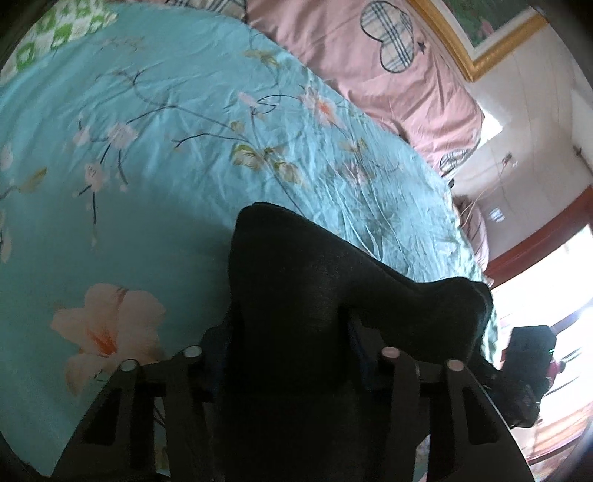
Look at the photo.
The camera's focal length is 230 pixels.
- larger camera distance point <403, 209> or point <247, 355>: point <403, 209>
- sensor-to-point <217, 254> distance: 14.0 centimeters
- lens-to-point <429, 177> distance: 61.6 centimeters
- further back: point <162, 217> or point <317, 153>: point <317, 153>
